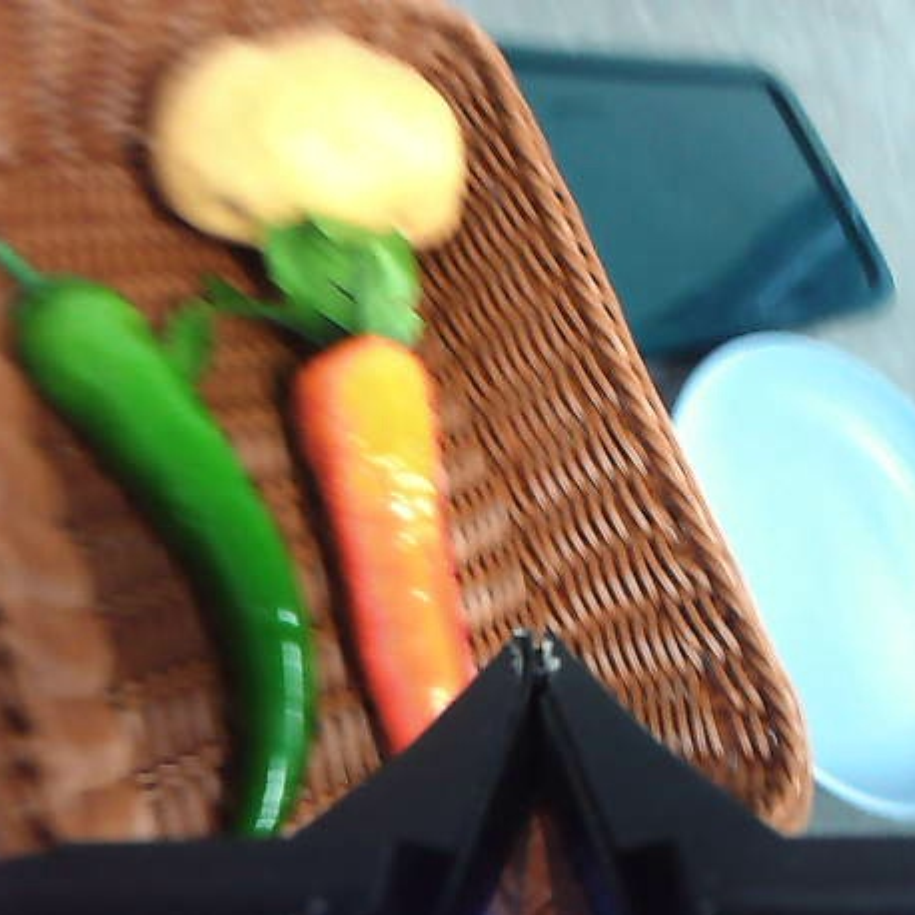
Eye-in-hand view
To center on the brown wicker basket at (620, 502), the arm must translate right.
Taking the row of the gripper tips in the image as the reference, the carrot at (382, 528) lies above it.
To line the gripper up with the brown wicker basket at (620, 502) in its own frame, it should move 2.7 cm right and 3.4 cm down.
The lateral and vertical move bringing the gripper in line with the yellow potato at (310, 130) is 6.1 cm left and 7.4 cm up.
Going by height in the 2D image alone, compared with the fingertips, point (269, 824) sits lower.
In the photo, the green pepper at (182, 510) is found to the left of the gripper.
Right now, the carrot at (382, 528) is 12.3 cm from the gripper tips.
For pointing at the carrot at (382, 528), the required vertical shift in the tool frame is down.
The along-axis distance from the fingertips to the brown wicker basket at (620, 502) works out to 14.9 cm.
